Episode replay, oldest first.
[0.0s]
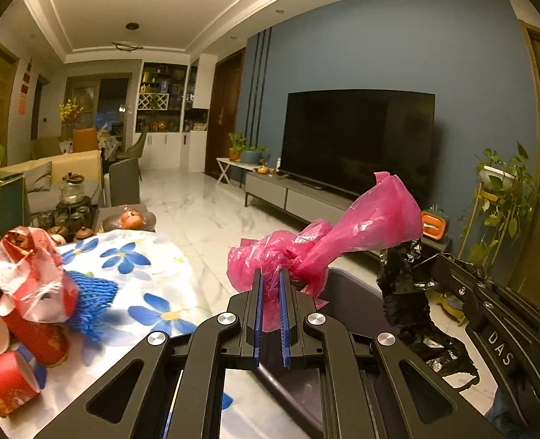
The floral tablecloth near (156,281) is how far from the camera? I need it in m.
0.30
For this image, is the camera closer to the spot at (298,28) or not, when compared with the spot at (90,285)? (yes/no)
no
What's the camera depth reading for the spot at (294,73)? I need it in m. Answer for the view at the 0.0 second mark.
2.15
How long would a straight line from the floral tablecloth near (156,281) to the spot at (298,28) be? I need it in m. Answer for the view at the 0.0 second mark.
2.92
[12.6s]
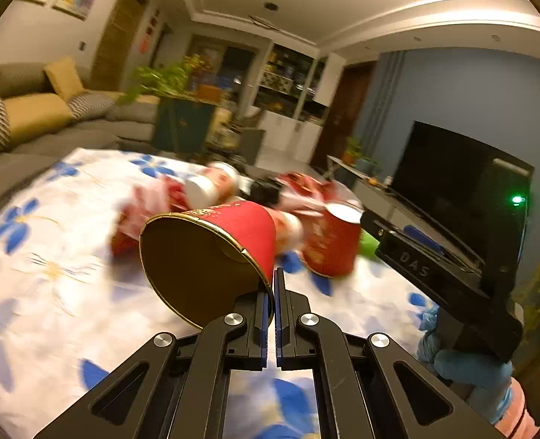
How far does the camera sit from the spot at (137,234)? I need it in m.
0.17
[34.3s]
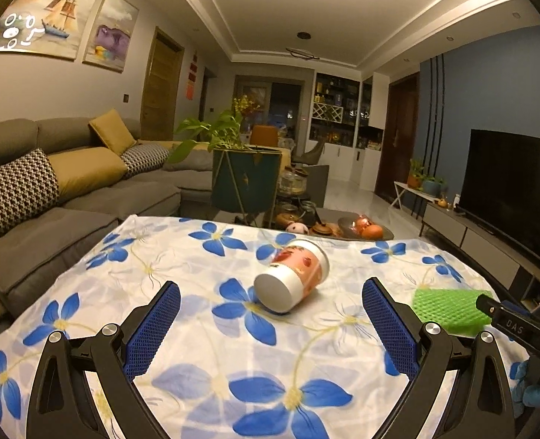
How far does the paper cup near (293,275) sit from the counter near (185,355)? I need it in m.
0.14
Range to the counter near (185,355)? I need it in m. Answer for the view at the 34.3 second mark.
0.17
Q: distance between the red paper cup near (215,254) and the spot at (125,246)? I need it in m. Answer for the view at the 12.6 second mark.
0.10
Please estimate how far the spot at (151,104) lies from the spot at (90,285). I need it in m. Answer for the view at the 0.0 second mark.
5.06
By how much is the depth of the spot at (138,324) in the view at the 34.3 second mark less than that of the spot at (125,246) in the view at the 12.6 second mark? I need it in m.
0.11
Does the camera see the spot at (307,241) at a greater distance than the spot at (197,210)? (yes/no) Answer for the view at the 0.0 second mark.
no
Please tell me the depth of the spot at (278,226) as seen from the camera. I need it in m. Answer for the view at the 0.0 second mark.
2.08
